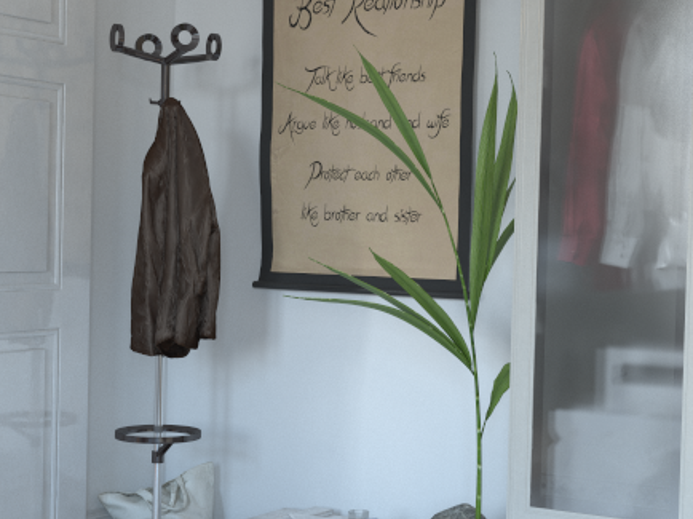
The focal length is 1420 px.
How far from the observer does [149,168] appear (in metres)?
4.09

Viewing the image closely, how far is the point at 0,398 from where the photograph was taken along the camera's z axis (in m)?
4.04

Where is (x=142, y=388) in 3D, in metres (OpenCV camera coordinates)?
(-0.66, 0.42, 4.69)

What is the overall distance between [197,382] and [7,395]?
810 millimetres

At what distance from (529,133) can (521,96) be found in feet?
0.29

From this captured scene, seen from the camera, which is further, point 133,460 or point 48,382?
point 133,460

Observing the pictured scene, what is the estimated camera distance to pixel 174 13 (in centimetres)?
476

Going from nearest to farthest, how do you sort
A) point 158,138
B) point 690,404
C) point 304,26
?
point 690,404
point 158,138
point 304,26

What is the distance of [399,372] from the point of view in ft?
14.1

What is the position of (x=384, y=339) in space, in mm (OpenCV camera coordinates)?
(116, 245, 4340)

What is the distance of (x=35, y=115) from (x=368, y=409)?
4.33ft

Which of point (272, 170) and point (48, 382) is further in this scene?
point (272, 170)

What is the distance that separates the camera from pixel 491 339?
414 cm

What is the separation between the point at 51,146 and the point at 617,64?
9.48ft

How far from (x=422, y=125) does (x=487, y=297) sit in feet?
1.81

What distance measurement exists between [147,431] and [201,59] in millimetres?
1136

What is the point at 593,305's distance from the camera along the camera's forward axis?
6130 mm

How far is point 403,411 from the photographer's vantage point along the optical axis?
430 cm

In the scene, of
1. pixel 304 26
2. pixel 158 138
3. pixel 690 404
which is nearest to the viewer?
pixel 690 404

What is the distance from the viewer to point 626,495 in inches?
228

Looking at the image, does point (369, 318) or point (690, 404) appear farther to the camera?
point (369, 318)

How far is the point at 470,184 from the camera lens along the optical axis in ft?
13.6

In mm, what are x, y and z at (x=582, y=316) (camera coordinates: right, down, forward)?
(1029, 251, 6132)
